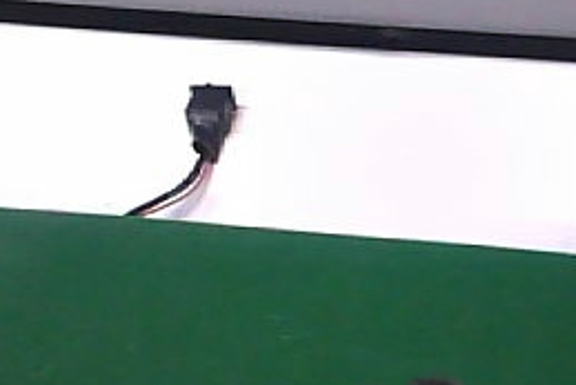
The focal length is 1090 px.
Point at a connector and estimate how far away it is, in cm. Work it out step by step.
Position in the image: (210, 112)
Edge pixels: (200, 154), (217, 85)
Apparent size = √((217 - 200)² + (154 - 85)²) = 71 px
Real size ≈ 3.4 cm
Depth = focal length · real size / apparent size = 1090 · 3.4 / 71 = 52.2 cm
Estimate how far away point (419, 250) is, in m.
0.37
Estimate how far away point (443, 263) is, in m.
0.37
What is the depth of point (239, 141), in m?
0.51
